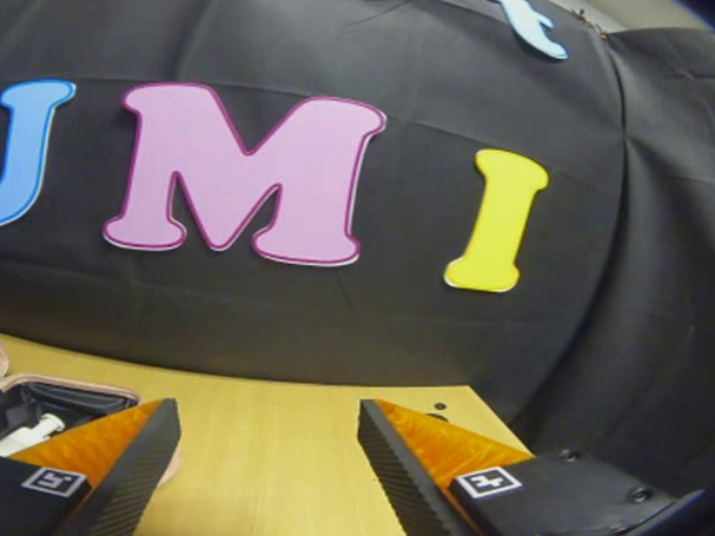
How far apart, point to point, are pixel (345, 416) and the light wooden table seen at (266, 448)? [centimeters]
around 16.8 cm

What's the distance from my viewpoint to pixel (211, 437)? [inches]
around 18.2 in

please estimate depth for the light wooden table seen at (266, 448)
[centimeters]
around 47.6 cm

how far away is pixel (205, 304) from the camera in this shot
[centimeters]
around 53.5 cm

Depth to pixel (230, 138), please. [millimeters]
around 458 mm

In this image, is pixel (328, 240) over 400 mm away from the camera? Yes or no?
yes

